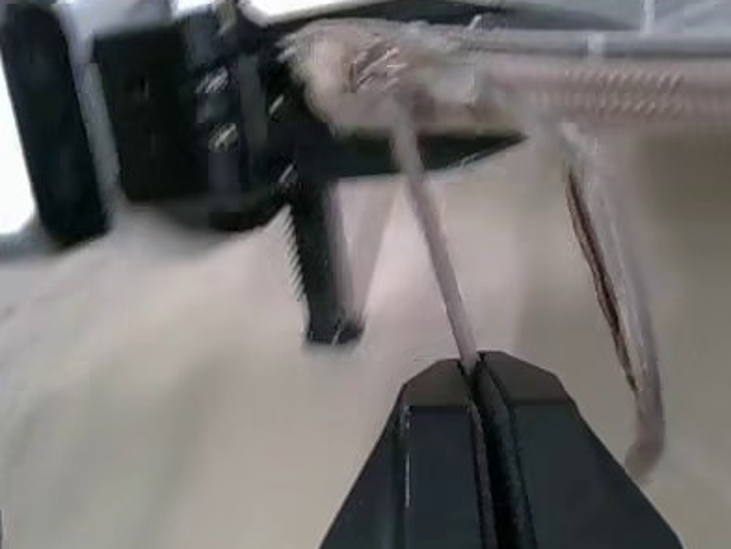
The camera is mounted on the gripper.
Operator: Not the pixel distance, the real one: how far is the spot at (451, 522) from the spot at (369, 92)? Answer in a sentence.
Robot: It's about 3.1 inches.
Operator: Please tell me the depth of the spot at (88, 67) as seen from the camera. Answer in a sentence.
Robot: I'd say 5.1 inches.
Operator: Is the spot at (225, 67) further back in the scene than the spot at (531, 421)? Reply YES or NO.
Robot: YES
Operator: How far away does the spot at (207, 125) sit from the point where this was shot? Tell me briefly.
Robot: About 5.4 inches.
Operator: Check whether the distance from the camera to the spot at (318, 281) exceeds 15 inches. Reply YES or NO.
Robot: NO
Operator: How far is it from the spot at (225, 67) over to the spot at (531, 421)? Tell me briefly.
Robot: Around 3.7 inches, point to point.
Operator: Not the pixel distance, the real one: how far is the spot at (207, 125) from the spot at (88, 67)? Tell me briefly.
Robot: About 0.8 inches, straight-line.
